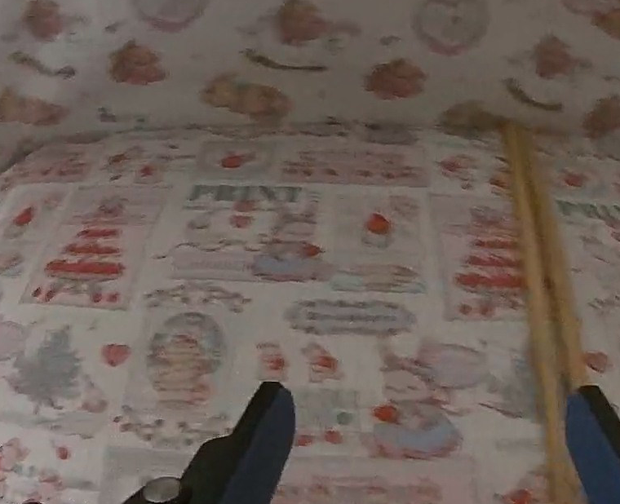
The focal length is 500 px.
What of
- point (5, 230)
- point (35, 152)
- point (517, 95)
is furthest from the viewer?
point (35, 152)

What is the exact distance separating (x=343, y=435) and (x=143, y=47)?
196mm

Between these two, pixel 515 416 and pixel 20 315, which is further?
pixel 20 315

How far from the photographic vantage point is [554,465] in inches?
5.26

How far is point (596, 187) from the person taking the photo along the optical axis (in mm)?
231

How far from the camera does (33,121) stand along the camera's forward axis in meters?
0.254

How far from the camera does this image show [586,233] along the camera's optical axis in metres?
0.207

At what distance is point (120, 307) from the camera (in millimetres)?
186

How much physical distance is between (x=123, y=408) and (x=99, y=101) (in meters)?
0.169

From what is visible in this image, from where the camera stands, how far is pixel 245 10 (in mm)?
211

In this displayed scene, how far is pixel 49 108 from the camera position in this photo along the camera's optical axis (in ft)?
0.815

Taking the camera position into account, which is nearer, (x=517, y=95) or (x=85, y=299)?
(x=85, y=299)

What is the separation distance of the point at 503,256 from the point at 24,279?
21.0 cm

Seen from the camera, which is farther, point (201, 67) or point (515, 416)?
point (201, 67)

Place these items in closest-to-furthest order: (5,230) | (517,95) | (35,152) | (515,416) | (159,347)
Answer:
1. (515,416)
2. (159,347)
3. (5,230)
4. (517,95)
5. (35,152)

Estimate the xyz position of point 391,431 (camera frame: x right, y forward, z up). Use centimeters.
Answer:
(2.4, 14.7, -5.6)

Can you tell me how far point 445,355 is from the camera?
16.6 centimetres

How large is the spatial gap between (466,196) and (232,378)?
0.135 metres

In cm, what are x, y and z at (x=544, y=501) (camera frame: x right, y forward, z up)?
(6.7, 12.5, -7.7)

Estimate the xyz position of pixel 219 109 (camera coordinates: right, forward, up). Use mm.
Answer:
(-50, 257, 74)

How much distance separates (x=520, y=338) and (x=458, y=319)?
0.024 metres

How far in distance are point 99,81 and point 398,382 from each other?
209mm

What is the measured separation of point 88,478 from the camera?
13.8 cm
